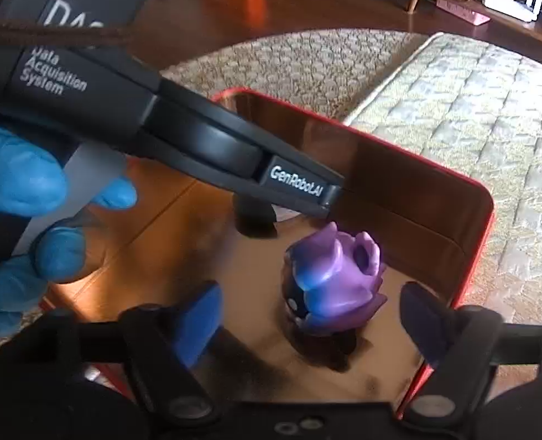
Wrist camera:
Operator: Could you estimate how far the point at (223, 82) is from the camera? (in centimeters) Round it. Digits only.
Robot: 39
Operator: Give the depth of the point at (196, 56) relative to the camera. (in centimeters) Round it. Digits only.
Robot: 143
Operator: Depth check: is the point at (190, 50) in front of the point at (315, 205) from the camera's point of view? Return a boolean.
Robot: false
Operator: How far from the camera would you say the point at (233, 157) is? (in centimeters) Round it. Digits only.
Robot: 11
Operator: From where the camera stands, is the point at (419, 101) or the point at (189, 210) closer?
Robot: point at (189, 210)
Operator: Roughly how far is the point at (419, 101) from the point at (196, 56) in the actual scene? (in centimeters) Round it. Digits only.
Robot: 126
